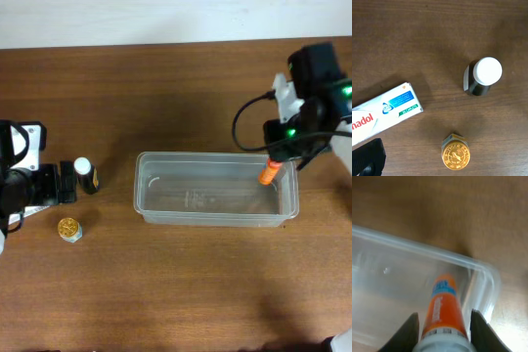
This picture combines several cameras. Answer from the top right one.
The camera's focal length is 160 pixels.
Query: what's the in-plane offset to the gold-lidded jar at (456, 151) from the tool tip's line
Options: left 0 in, down 4 in | left 0 in, up 4 in
Result: left 0 in, down 4 in
Query: which way to nudge the arm for the white cap at (484, 74), left or right
Options: right | left
Result: right
Query: Would lining up on the white Panadol box at (376, 120) mean heading right?
Options: Yes | No
Result: No
Query: If we only count the gripper's forward direction, how far is the gold-lidded jar at (456, 151) from the fingertips?
Options: 4 in | 2 in
Result: 4 in
